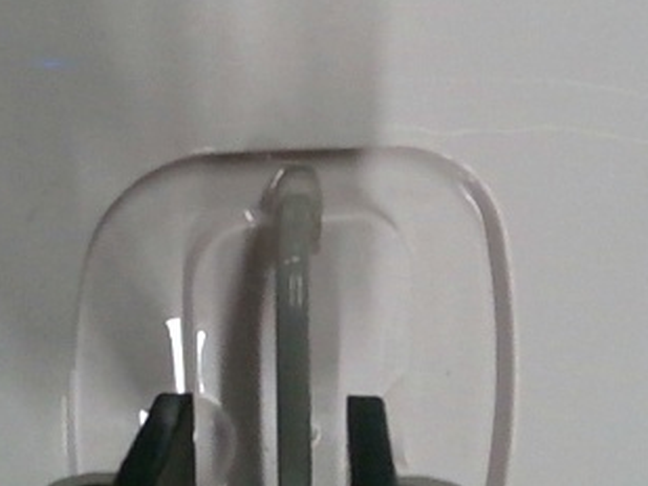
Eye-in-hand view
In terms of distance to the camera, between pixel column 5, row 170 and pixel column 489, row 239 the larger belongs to pixel column 489, row 239.
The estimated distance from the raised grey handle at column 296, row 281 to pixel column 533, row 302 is 2.3 inches.
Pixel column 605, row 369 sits 8.0 inches from the camera.
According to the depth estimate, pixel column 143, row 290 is 6.7 inches from the camera.
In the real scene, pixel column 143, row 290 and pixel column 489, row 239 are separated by 3.1 inches, point to point.
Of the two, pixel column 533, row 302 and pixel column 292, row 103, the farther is pixel column 533, row 302.
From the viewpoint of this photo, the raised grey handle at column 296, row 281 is 6.7 inches away.
